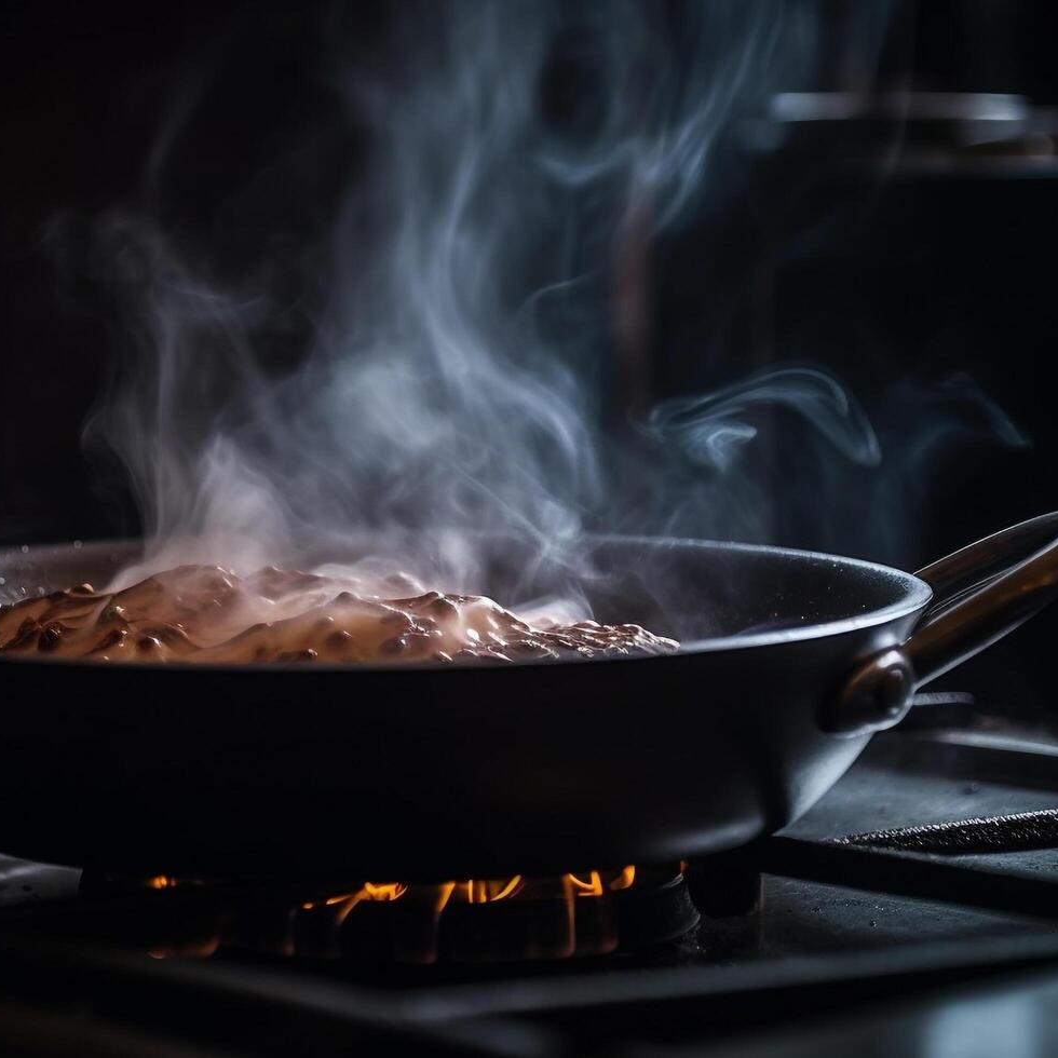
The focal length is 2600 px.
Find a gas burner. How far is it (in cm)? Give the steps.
Position in the image: (403, 913)
Endpoints: (97, 913), (697, 913)
Size in pixels = 697 − 97 = 600 px
True size ≈ 14.3 cm
Distance from the camera = focal length × true size / size in pixels = 2600 × 14.3 / 600 = 62.0 cm
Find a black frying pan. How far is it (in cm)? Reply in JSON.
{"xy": [406, 721], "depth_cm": 56.1}
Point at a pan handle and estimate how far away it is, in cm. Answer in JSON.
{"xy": [973, 612], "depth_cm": 64.3}
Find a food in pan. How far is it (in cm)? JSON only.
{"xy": [289, 621], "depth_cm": 64.8}
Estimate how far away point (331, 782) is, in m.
0.569
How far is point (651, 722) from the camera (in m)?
0.573
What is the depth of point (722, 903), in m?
0.666
